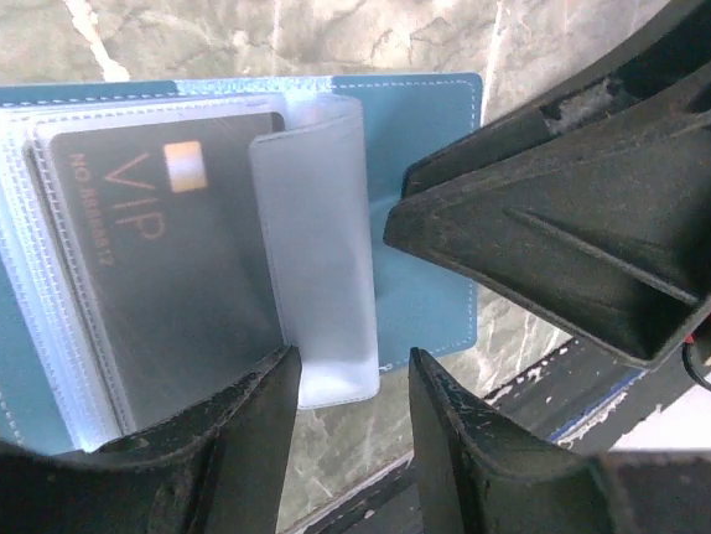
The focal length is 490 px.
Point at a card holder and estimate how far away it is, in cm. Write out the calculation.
Position in the image: (181, 238)
Edge pixels: (11, 281), (371, 258)
Apparent size = sqrt((371 - 11)**2 + (281 - 258)**2) = 361 px
Physical size ~ 9.3 cm
Depth = focal length * physical size / apparent size = 490 * 9.3 / 361 = 12.6 cm
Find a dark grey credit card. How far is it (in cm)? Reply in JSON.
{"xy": [159, 201], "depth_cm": 12.3}
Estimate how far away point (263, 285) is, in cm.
14.2
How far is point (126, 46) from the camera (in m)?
0.113
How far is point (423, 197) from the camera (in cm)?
13.0
